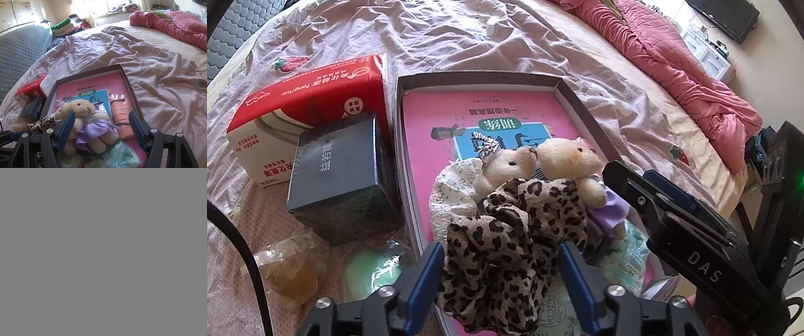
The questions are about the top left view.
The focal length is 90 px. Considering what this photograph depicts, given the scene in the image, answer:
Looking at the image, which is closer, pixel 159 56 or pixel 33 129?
pixel 33 129

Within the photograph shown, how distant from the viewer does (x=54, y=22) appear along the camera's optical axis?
6.748 ft

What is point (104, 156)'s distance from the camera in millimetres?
107

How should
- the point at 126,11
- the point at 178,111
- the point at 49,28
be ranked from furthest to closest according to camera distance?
the point at 126,11 > the point at 49,28 > the point at 178,111

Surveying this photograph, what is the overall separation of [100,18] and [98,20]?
0.090m

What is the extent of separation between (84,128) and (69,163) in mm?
71

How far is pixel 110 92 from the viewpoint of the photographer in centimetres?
24.2

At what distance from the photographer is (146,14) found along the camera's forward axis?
26.14 inches

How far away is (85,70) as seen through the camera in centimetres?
34.0

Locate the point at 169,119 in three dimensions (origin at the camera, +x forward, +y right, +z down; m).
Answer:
(0.141, 0.127, 0.067)

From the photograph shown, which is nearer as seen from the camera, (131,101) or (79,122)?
(79,122)

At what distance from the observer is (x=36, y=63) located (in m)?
0.623

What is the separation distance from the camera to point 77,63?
1.518ft

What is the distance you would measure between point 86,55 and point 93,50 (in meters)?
0.053

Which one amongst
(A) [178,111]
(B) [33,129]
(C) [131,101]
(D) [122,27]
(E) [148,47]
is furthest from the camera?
(D) [122,27]

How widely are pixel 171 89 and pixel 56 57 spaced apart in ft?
2.291

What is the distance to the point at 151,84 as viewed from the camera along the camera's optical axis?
0.684 ft

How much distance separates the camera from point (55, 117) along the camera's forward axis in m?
0.160

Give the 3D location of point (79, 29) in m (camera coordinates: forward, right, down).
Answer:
(1.661, -0.484, -1.110)

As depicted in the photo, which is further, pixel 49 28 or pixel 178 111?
pixel 49 28

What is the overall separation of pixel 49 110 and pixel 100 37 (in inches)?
26.11

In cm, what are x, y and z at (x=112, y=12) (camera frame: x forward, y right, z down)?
(240.4, 30.3, -230.7)

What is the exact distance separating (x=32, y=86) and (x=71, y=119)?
0.759 ft
